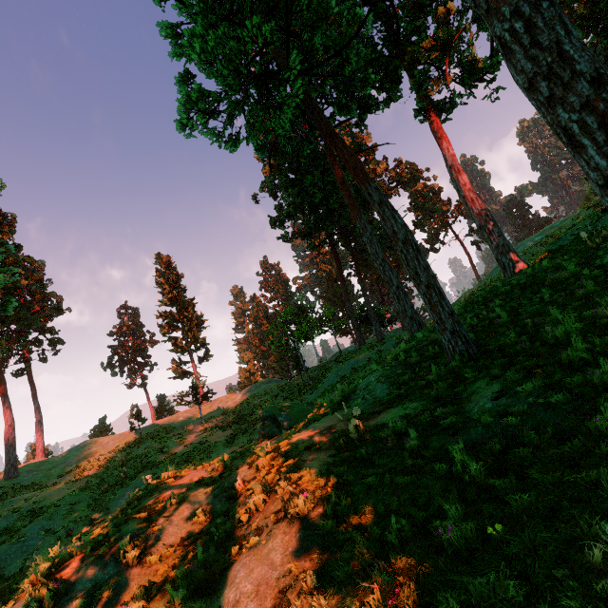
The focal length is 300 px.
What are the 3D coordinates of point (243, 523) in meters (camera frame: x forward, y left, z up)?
(6.39, 1.27, -4.62)

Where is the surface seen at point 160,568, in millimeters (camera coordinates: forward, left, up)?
(6461, 3059, -5623)

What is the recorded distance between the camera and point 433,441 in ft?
18.4

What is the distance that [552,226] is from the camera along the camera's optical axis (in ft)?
107

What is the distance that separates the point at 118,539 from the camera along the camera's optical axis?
24.1 feet

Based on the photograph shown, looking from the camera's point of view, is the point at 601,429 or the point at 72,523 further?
the point at 72,523

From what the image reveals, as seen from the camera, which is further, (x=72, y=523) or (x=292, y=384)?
(x=292, y=384)

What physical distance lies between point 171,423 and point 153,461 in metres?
17.3

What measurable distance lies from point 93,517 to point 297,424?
1361 cm

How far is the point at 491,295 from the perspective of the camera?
481 inches

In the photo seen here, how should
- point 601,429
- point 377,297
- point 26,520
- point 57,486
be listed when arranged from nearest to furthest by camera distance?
point 601,429, point 26,520, point 57,486, point 377,297

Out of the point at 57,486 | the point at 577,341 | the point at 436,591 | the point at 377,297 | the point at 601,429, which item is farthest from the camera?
the point at 377,297

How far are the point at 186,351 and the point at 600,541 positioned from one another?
4726cm

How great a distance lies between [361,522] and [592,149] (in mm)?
7810

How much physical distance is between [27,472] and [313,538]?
38640 mm

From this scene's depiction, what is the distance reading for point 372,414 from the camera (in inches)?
326

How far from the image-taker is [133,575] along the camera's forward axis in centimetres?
648

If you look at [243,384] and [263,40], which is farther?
[243,384]

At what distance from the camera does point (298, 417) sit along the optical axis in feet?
48.1

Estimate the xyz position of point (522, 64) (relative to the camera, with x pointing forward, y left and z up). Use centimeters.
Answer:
(628, -450, 496)

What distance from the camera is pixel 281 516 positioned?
518cm

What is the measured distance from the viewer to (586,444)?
3.41m

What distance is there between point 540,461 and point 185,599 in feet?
19.5
